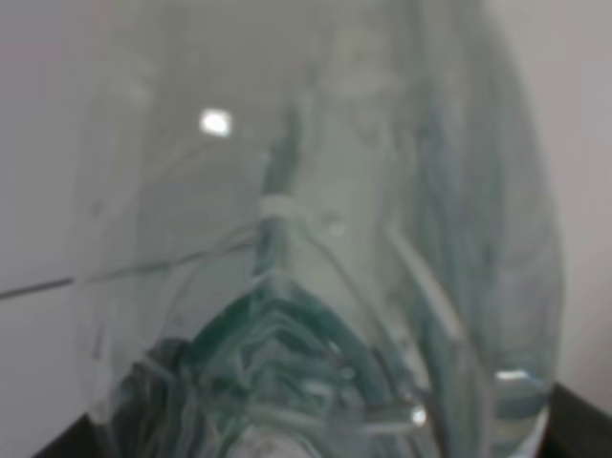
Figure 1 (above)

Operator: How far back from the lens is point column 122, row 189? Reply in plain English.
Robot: Roughly 0.242 m from the viewpoint.
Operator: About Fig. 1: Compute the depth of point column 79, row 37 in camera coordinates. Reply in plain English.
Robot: Close to 0.218 m.
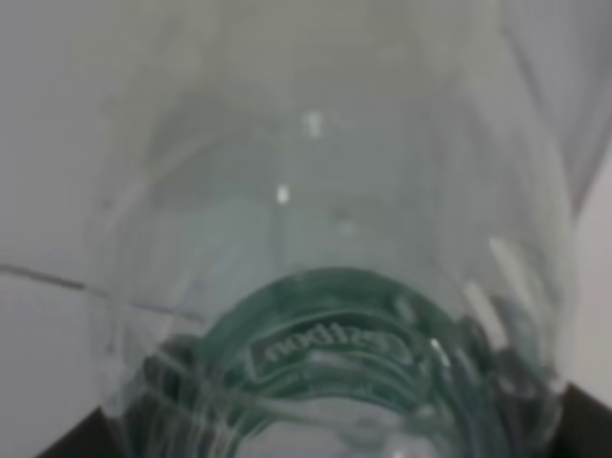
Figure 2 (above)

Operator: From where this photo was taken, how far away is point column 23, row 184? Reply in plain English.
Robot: Close to 0.217 m.
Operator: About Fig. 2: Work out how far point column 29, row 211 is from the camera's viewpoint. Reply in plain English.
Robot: That's 0.217 m.
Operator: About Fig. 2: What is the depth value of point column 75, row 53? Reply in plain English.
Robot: 0.219 m.
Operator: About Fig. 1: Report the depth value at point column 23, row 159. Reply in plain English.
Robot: 0.227 m.
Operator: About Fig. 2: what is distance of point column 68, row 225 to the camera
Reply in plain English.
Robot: The depth is 0.222 m.
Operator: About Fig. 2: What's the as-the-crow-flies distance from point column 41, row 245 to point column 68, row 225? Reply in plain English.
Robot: Close to 0.012 m.
